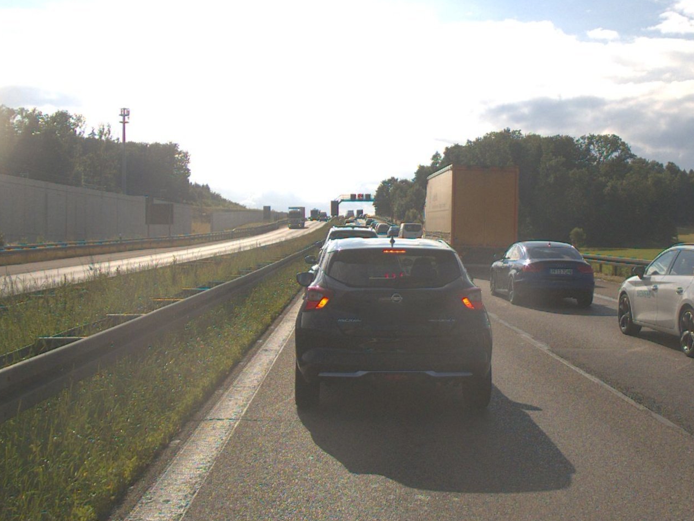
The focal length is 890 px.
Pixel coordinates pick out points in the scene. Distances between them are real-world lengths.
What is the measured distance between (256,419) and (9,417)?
2906 millimetres

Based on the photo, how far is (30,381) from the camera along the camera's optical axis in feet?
18.2

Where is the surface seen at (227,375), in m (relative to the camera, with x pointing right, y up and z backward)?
(-1.28, -1.18, -9.68)

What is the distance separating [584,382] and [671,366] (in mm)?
1842

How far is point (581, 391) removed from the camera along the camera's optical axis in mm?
8676

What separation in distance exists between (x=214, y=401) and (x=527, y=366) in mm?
3964

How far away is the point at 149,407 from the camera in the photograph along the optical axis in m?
7.09

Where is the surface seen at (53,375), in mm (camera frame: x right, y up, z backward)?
(-1959, -728, -6106)

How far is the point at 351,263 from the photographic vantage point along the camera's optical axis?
302 inches

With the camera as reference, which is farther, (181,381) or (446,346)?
(181,381)

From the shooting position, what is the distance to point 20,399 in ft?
17.5

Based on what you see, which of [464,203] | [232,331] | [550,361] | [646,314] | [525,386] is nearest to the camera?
[525,386]

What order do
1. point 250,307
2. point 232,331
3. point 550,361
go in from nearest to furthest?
point 550,361
point 232,331
point 250,307

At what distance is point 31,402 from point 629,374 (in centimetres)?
660

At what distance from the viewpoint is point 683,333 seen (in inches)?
471

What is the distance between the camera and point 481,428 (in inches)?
284

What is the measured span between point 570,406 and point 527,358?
10.5ft

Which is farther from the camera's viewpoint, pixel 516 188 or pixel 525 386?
pixel 516 188

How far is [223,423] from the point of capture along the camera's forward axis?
7330 mm

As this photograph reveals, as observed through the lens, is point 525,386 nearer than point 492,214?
Yes

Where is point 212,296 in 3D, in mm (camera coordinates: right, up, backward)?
(-1861, -482, -12529)

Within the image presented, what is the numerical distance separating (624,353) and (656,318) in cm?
154

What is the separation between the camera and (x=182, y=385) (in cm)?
817
